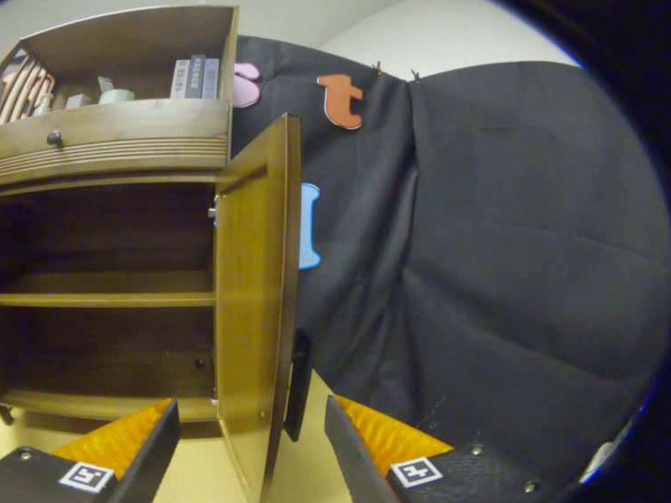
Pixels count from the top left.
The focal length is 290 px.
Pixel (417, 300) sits 0.90 metres from the camera.
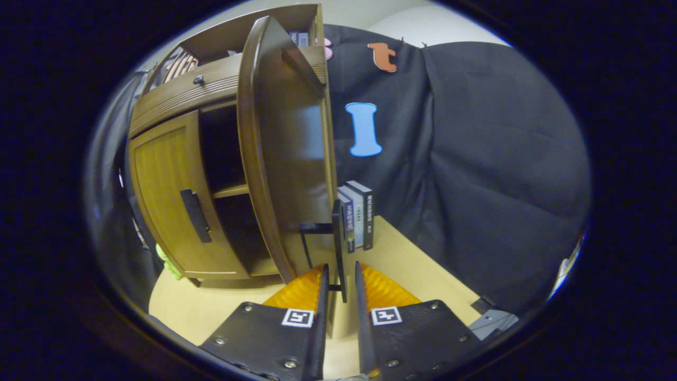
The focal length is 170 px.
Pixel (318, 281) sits 0.11 metres from the camera.
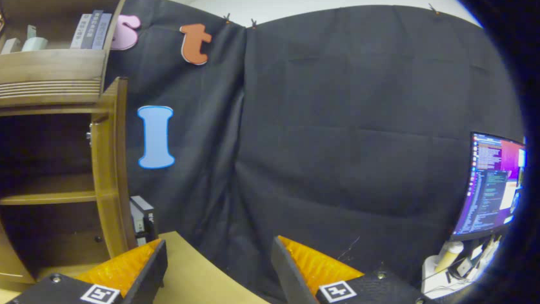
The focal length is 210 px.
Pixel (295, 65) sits 0.84 metres from the camera.
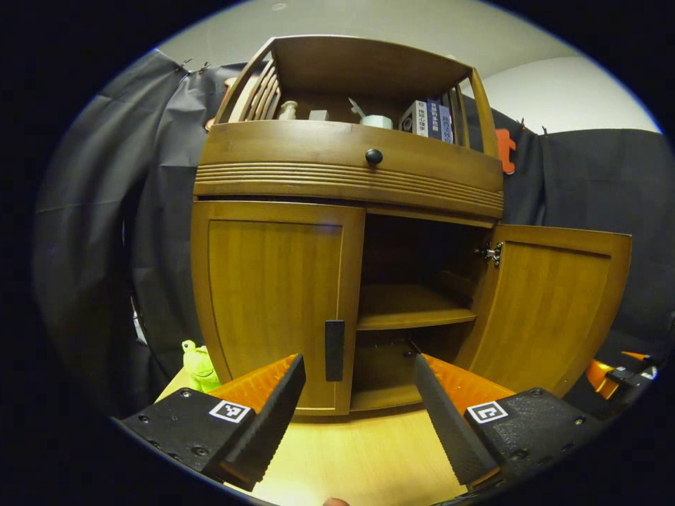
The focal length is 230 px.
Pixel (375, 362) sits 0.62 metres from the camera.
